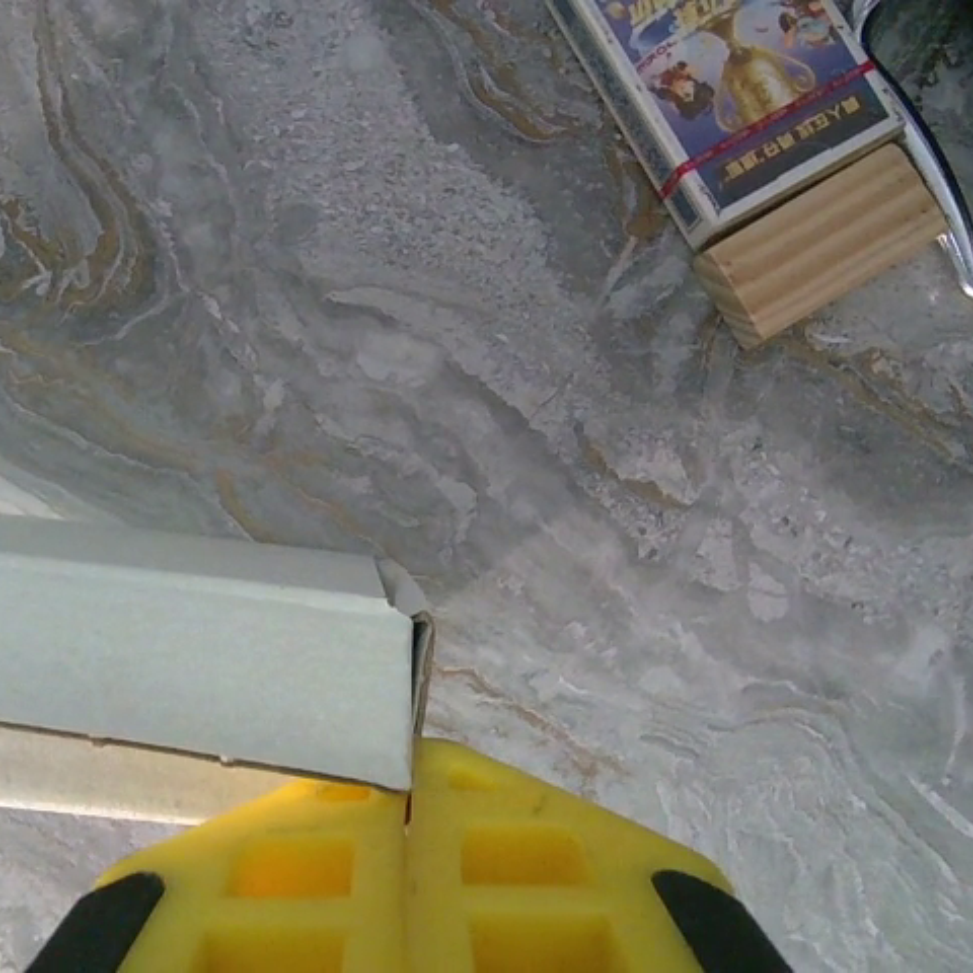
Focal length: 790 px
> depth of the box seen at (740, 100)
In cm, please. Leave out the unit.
21
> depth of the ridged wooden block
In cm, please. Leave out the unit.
21
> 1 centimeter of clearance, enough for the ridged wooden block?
No.
